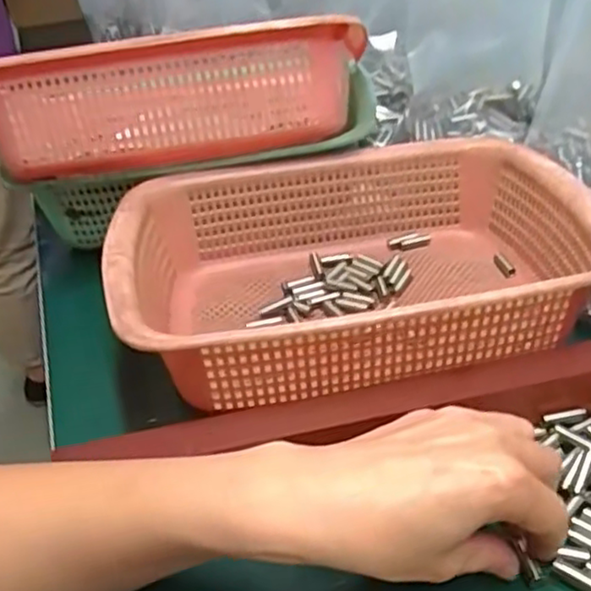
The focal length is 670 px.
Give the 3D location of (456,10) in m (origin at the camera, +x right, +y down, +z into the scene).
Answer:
(0.128, -0.216, 0.554)

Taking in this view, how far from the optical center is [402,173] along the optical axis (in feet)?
1.74

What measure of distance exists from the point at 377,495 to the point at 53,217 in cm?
41.2

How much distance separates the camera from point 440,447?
24.7 cm

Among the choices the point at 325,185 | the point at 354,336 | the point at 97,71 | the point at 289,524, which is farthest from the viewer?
the point at 325,185

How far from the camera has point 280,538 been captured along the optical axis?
23.2cm

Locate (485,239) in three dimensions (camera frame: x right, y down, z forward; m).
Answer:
(0.149, -0.041, 0.524)

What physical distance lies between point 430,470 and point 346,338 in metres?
0.12

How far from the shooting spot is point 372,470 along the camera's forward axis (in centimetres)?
24.2

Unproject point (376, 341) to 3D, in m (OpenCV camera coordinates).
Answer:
(0.045, 0.026, 0.362)

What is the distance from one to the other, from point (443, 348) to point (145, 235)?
8.78 inches

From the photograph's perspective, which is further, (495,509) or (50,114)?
(50,114)

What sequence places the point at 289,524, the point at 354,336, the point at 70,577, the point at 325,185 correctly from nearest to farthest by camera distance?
1. the point at 289,524
2. the point at 70,577
3. the point at 354,336
4. the point at 325,185

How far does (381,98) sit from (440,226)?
0.554ft

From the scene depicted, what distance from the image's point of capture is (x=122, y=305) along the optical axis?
1.189ft

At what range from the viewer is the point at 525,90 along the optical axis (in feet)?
1.74

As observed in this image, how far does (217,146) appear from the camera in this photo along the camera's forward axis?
1.645ft

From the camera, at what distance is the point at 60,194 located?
53.6cm

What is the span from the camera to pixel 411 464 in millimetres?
242

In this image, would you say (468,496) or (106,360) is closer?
(468,496)

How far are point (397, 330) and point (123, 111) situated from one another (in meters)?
0.26

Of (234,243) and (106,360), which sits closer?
(234,243)

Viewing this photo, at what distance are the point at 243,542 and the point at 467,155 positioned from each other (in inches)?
15.16
